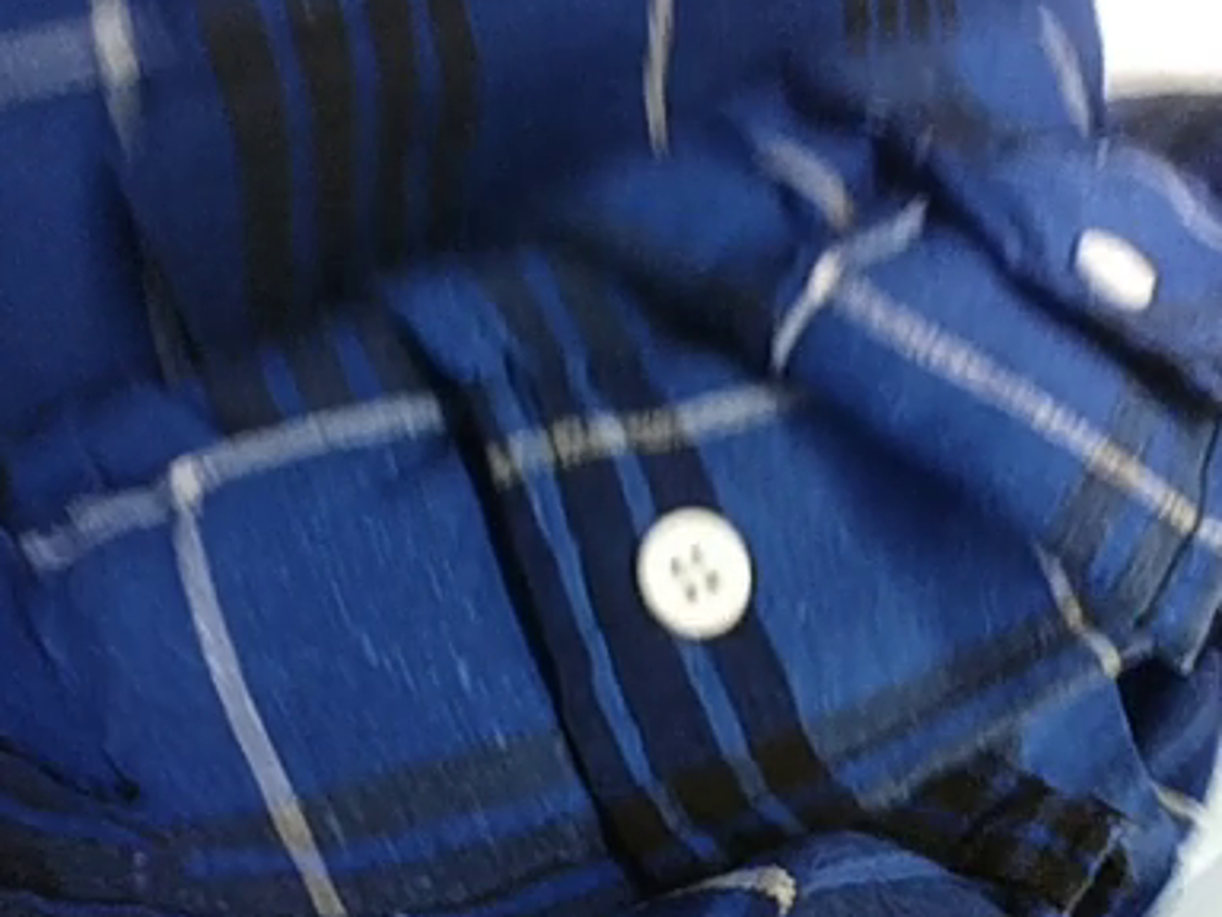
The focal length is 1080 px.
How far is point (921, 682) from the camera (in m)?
0.109
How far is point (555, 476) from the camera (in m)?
0.104
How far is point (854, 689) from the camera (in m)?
0.107
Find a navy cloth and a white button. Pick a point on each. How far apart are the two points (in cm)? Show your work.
Navy cloth: at (319, 160), depth ≈ 12.3 cm
White button: at (695, 574), depth ≈ 10.5 cm
Gap across the image ≈ 6.6 cm
Depth gap = 12.3 − 10.5 = 1.8 cm
Total distance = √(gap across the image² + depth gap²) = √(6.6² + 1.8²) = 6.8 cm
